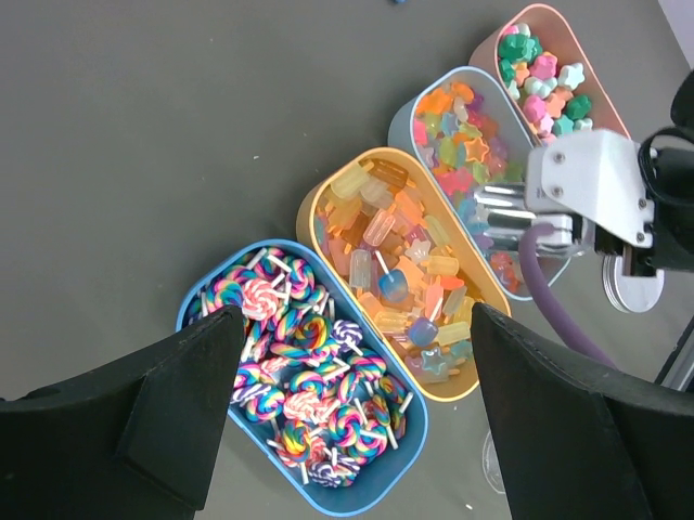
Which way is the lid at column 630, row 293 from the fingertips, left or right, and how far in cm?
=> right by 29.5cm
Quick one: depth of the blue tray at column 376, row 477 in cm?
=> 29.8cm
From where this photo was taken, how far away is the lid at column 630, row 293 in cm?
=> 44.9cm
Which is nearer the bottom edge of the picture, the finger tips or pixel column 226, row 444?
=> pixel column 226, row 444
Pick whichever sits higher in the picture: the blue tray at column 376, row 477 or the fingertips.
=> the fingertips
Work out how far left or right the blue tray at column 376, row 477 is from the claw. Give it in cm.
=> right by 1.6cm
